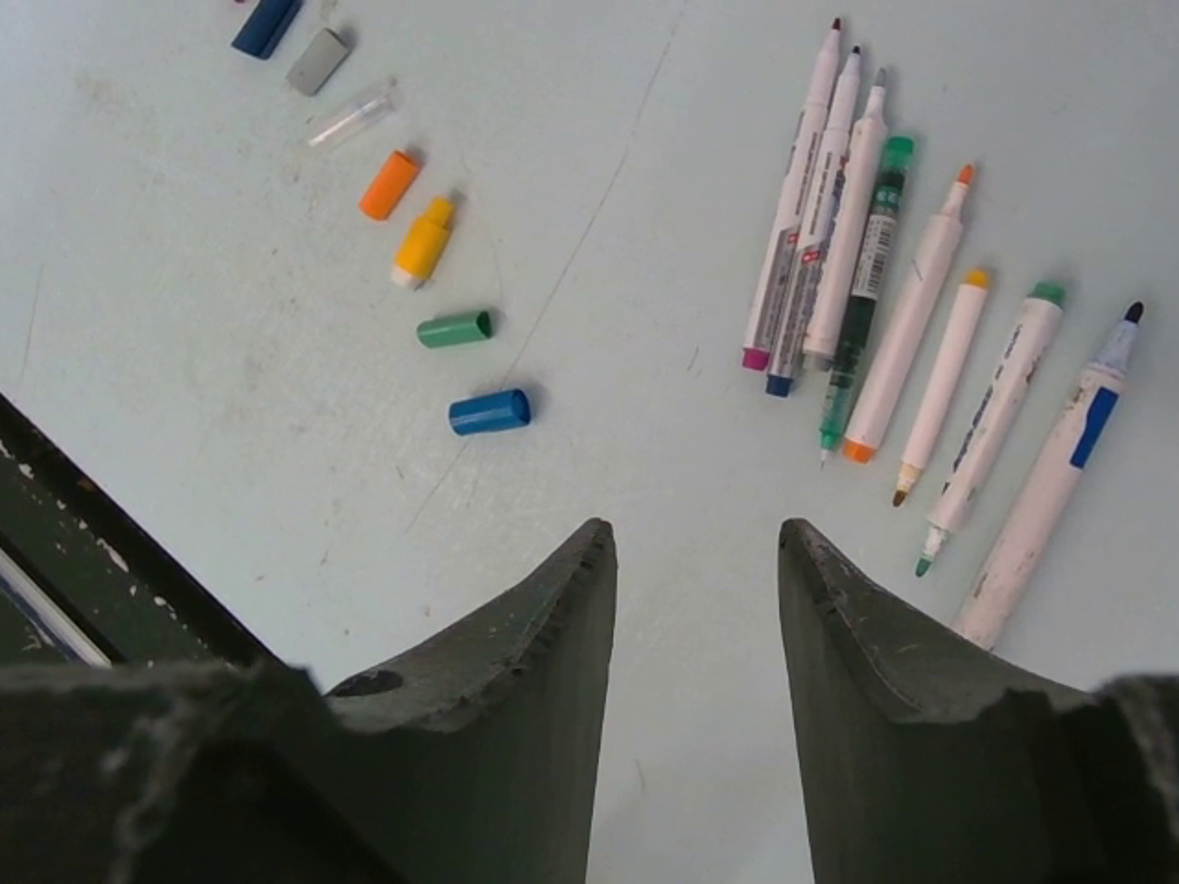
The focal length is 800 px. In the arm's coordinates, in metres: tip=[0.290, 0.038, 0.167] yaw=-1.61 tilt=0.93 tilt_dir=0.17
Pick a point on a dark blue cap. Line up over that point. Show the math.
Dark blue cap: at (492, 413)
Going straight down, the gripper lands at: (815, 495)
Gap right in the image ~ -0.130 m
Gap up in the image ~ 0.035 m
Image right, in the arm's axes = (cos(yaw), sin(yaw)) = (cos(-1.61), sin(-1.61)) = (-0.039, -0.999)
Image up, in the arm's axes = (-sin(yaw), cos(yaw)) = (0.999, -0.039)
Move = gap right * image right + gap up * image up = -0.130 * (-0.039, -0.999) + 0.035 * (0.999, -0.039) = (0.040, 0.129) m
Target = tip + move = (0.290, 0.038) + (0.040, 0.129) = (0.330, 0.167) m
Length of the move = sqrt(0.040**2 + 0.129**2) = 0.135 m
Lined up already (within 0.02 m)? 0.135 >= 0.02, so no
